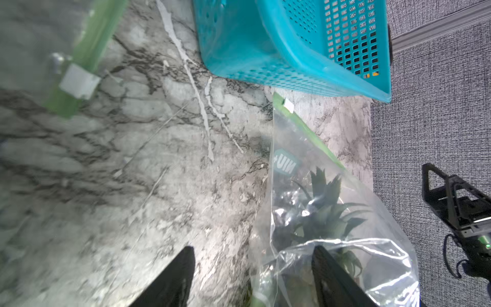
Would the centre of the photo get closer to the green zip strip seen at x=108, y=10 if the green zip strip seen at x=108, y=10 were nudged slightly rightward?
yes
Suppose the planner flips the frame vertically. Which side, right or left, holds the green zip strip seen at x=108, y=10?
left
